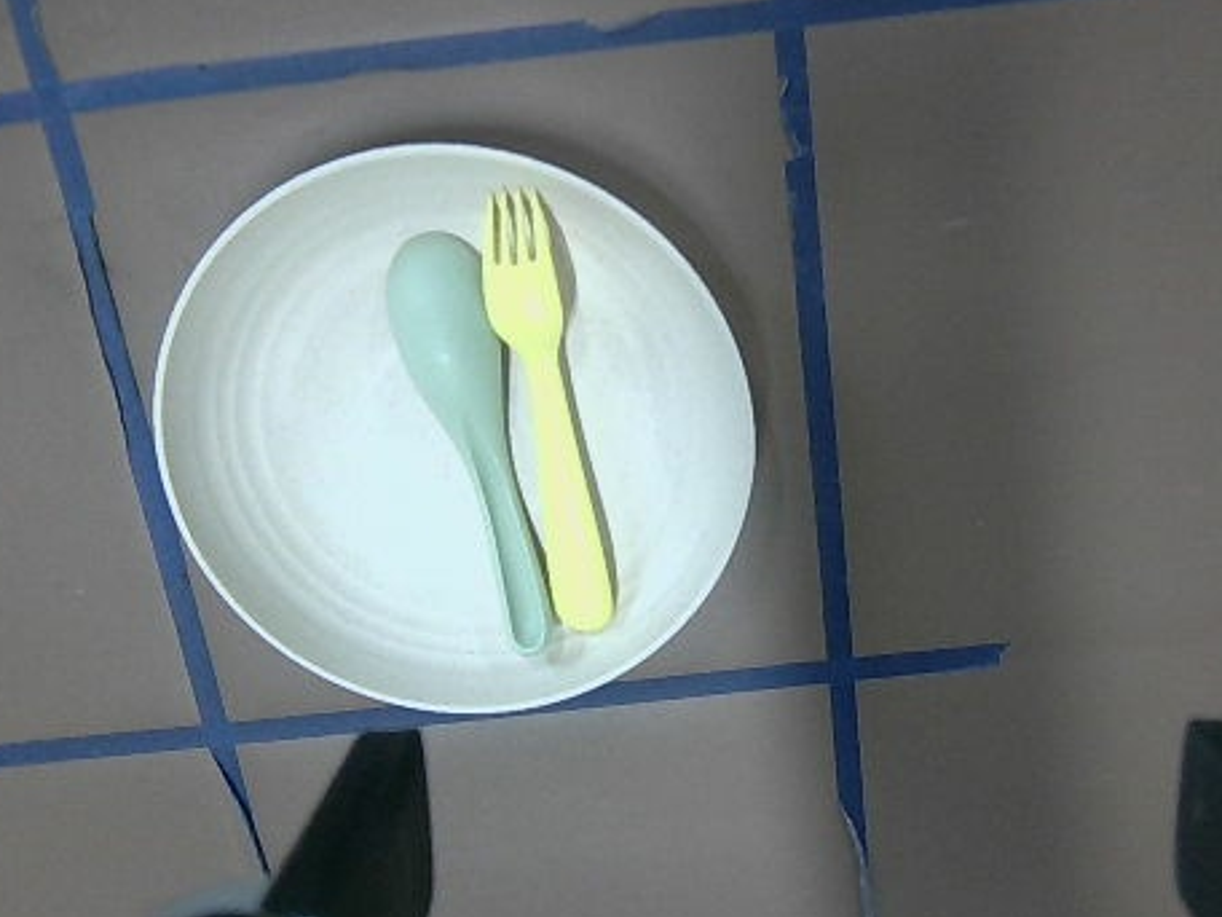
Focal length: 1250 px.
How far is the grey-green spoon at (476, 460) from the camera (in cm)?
43.9
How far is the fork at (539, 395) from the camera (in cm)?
43.3
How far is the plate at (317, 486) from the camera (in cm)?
41.6
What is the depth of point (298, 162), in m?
0.41
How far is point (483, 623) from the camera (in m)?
0.46
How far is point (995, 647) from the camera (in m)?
0.47
